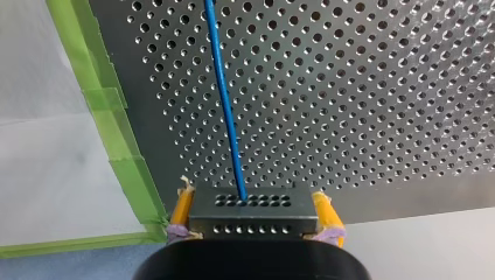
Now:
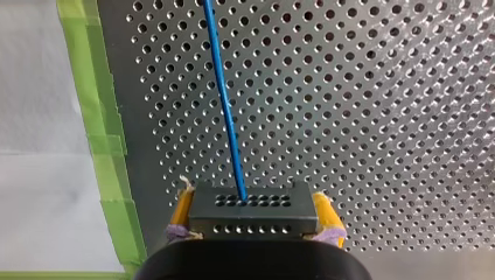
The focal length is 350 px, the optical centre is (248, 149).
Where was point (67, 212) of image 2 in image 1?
[78, 177]
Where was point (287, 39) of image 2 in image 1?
out of view
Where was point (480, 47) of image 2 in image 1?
out of view
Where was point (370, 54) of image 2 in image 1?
out of view
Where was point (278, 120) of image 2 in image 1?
[283, 47]
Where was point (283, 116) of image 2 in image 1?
[288, 41]
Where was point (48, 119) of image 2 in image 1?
[39, 79]
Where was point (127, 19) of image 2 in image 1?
out of view
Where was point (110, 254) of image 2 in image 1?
[129, 215]
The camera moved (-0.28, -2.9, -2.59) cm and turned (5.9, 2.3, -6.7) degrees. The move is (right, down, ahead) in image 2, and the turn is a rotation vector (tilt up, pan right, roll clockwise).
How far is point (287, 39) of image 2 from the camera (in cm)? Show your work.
Match in image 1: out of view, so can't triangulate
Estimated depth ~ 34.4 cm
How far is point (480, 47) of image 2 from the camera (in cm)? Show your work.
Match in image 1: out of view, so can't triangulate
Estimated depth ~ 33.6 cm
